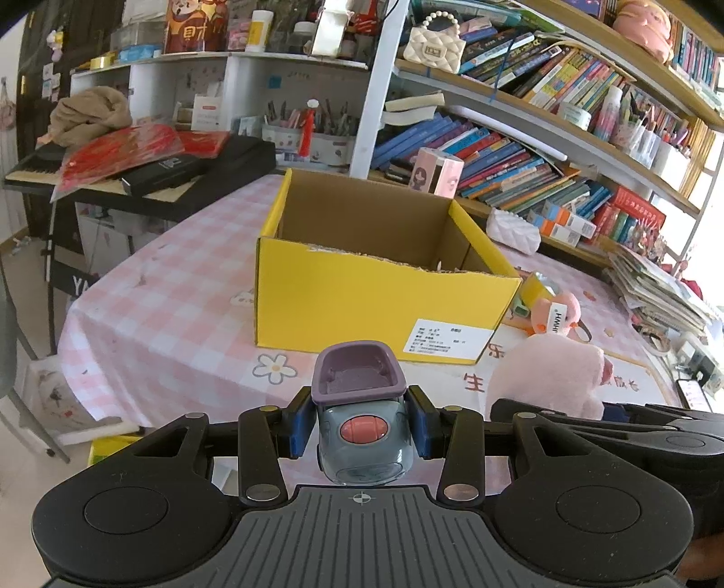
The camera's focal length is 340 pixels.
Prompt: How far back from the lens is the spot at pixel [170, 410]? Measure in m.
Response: 0.330

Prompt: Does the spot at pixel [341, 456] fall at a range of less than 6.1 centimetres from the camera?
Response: no

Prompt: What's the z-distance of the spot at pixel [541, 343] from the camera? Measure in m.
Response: 0.185

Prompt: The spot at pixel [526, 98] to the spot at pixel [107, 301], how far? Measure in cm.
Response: 88.7

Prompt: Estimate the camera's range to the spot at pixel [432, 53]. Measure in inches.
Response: 21.2

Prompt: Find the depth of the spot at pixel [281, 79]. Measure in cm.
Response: 85.6

